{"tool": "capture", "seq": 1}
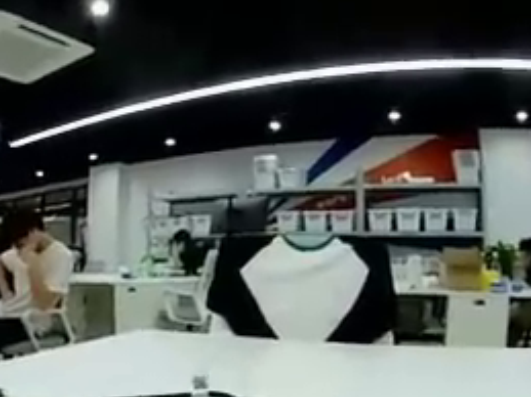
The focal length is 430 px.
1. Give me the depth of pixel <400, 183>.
Depth: 16 ft.
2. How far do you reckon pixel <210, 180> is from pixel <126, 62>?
I get 8 ft.
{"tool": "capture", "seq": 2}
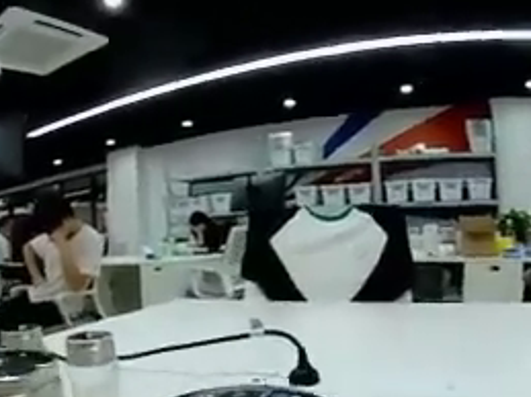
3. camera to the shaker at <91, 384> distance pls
Approximately 1 ft.
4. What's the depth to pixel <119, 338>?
About 2 ft from the camera.
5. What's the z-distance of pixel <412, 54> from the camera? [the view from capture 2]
14 ft, roughly.
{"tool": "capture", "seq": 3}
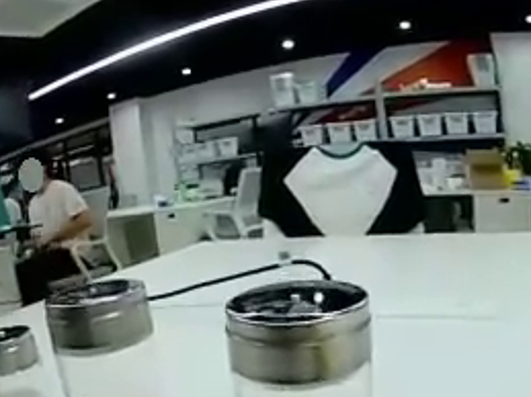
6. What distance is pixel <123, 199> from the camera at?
Somewhere near 20 ft.
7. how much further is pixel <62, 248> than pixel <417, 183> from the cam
Pixel <62, 248> is farther by 3 ft.
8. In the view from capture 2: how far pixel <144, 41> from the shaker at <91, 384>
I'd say 13 ft.
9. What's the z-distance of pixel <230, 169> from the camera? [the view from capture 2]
Pixel <230, 169> sits about 19 ft away.
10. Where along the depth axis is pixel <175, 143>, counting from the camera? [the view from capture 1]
Depth: 20 ft.
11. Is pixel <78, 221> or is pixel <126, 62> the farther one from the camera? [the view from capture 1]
Probably pixel <78, 221>.
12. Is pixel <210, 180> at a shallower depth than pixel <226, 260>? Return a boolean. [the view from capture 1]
False
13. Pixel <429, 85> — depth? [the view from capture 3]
It's roughly 16 ft from the lens.
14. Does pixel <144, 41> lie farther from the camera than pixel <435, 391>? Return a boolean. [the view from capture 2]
True
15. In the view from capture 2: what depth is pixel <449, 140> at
Around 16 ft.
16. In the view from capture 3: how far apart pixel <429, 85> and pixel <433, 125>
I get 2 ft.
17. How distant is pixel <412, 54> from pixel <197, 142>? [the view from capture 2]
My estimate is 10 ft.
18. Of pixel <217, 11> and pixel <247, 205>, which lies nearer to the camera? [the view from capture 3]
Pixel <247, 205> sits closer.
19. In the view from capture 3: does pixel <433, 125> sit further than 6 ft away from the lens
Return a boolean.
True
